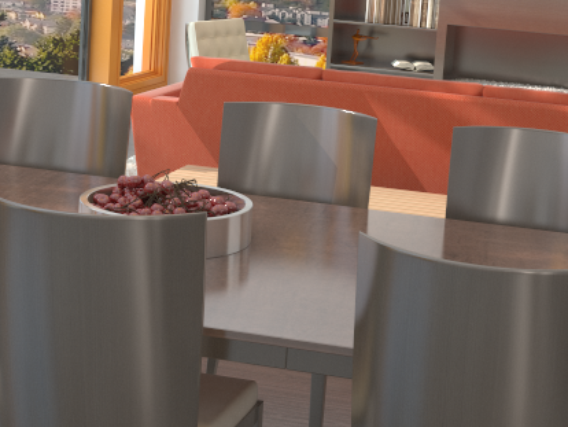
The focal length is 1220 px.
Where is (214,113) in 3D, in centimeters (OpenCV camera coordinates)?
(-33, -48, 583)

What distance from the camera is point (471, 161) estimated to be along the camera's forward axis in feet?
11.6

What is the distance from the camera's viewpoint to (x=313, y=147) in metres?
3.73

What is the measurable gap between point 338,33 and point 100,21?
1.93 meters

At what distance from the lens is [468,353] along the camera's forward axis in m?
2.10

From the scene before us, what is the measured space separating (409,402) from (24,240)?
76 cm

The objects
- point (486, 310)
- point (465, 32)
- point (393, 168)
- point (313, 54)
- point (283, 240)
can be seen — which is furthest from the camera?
point (313, 54)

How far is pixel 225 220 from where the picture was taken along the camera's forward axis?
9.66 feet

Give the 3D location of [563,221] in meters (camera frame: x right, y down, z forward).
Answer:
(0.82, 0.03, 3.52)

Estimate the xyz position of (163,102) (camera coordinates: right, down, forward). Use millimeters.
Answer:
(-573, -535, 5882)

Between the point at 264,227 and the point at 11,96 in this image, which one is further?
the point at 11,96

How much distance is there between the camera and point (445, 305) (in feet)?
6.85

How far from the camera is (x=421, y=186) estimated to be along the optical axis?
5673 mm

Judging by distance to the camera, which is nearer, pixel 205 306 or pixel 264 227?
pixel 205 306

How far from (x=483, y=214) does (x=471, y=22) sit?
6165mm

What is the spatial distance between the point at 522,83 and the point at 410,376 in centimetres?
761

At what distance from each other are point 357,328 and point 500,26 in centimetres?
751

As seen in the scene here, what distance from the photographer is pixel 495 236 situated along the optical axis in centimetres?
330

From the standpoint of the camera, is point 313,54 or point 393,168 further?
point 313,54

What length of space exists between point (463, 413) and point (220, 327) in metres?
0.55

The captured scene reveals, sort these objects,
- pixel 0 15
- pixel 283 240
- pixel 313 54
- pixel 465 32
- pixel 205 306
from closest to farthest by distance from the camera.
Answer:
pixel 205 306 < pixel 283 240 < pixel 0 15 < pixel 465 32 < pixel 313 54

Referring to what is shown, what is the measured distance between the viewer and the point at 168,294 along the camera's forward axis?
2311mm

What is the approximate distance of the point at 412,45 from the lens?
10181 mm
